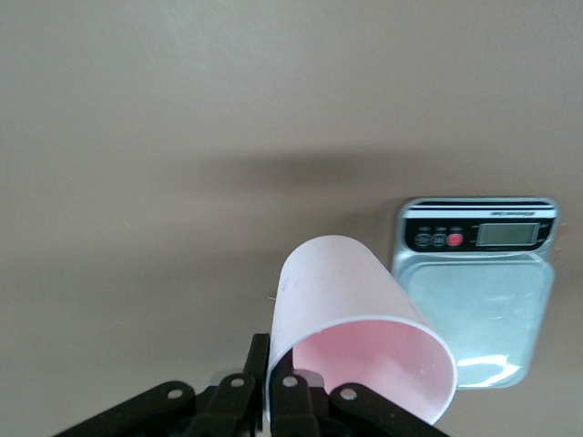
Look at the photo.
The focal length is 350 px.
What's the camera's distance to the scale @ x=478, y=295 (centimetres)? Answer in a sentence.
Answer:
It's 32.0 centimetres away.
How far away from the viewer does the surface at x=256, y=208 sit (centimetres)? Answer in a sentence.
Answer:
That's 31.5 centimetres.
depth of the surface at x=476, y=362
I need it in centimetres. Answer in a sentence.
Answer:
The surface at x=476, y=362 sits about 34.9 centimetres away.
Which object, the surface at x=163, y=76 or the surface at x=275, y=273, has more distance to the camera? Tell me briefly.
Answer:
The surface at x=275, y=273, I'd say.
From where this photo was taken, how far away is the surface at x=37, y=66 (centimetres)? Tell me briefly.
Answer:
26.4 centimetres.
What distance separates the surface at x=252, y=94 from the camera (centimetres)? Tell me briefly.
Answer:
Estimated at 28.1 centimetres.
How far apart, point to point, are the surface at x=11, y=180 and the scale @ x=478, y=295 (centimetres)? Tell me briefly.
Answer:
Looks like 41.8 centimetres.
